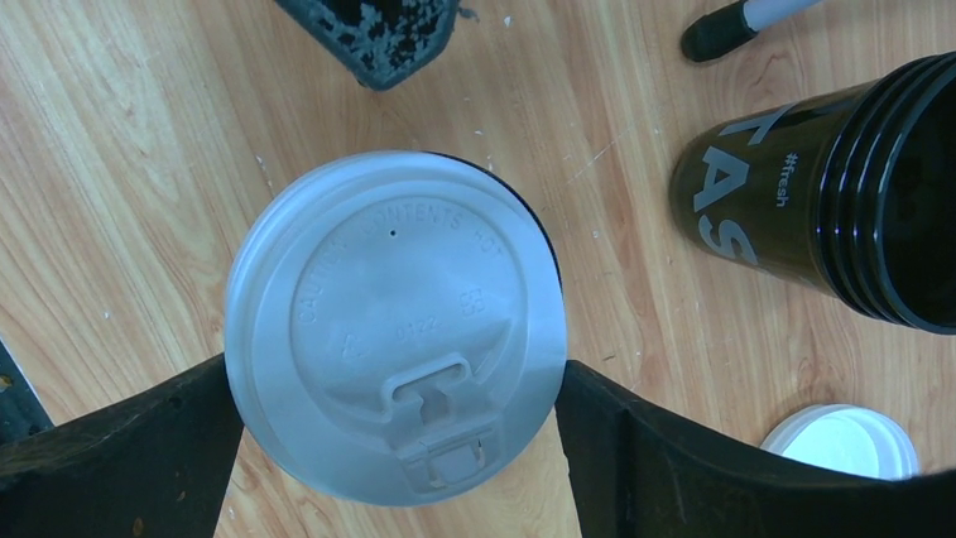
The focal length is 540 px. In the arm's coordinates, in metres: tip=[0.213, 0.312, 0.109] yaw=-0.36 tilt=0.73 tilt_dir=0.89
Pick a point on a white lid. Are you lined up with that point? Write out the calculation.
White lid: pixel (398, 337)
Going straight down, the gripper lands at: (399, 365)
Error right in the picture ≈ -0.005 m
Error up in the picture ≈ 0.013 m
Picture right, in the arm's axes = (cos(yaw), sin(yaw)) = (cos(-0.36), sin(-0.36)) = (0.936, -0.352)
Picture up, in the arm's axes = (-sin(yaw), cos(yaw)) = (0.352, 0.936)
Move = error right × picture right + error up × picture up = -0.005 × (0.936, -0.352) + 0.013 × (0.352, 0.936) = (0.000, 0.014) m
Goal = tip + move = (0.213, 0.312) + (0.000, 0.014) = (0.213, 0.326) m
Length of the move = √(0.000² + 0.014²) = 0.014 m
Lined up (within 0.02 m)? 0.014 < 0.02, so yes
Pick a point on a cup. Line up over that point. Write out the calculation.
Cup: pixel (815, 188)
Going straight down, the gripper lands at: (399, 365)
Error right in the picture ≈ 0.140 m
Error up in the picture ≈ 0.047 m
Picture right, in the arm's axes = (cos(yaw), sin(yaw)) = (cos(-0.36), sin(-0.36)) = (0.936, -0.352)
Picture up, in the arm's axes = (-sin(yaw), cos(yaw)) = (0.352, 0.936)
Move = error right × picture right + error up × picture up = 0.140 × (0.936, -0.352) + 0.047 × (0.352, 0.936) = (0.148, -0.005) m
Goal = tip + move = (0.213, 0.312) + (0.148, -0.005) = (0.361, 0.307) m
Length of the move = √(0.148² + (-0.005)²) = 0.148 m
Lined up before the move (within 0.02 m)? 0.148 ≥ 0.02, so no
